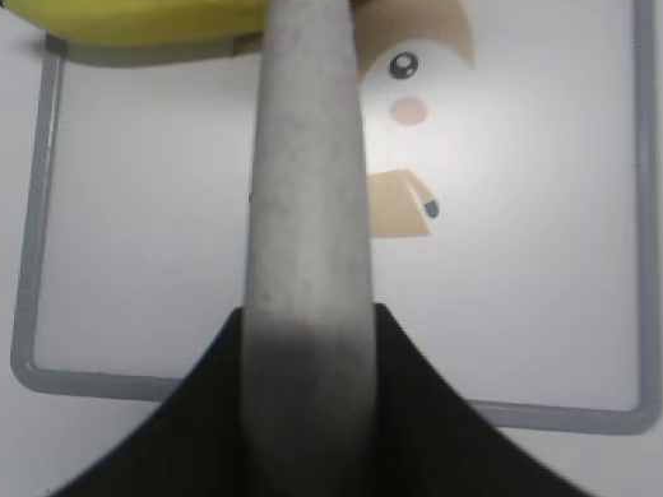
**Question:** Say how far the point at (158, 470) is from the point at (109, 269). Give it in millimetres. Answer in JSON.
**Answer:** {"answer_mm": 163}

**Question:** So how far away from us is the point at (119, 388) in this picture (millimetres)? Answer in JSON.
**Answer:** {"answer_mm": 219}

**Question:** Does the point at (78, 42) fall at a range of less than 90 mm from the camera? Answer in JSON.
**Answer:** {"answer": false}

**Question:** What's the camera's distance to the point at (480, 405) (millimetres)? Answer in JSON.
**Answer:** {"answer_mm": 213}

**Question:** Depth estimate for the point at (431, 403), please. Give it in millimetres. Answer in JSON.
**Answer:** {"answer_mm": 86}

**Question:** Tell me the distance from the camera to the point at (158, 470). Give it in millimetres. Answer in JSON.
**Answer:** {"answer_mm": 70}

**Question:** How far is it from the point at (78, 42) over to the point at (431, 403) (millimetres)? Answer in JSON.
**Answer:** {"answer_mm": 189}

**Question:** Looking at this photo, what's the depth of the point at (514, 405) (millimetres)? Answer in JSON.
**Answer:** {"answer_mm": 212}

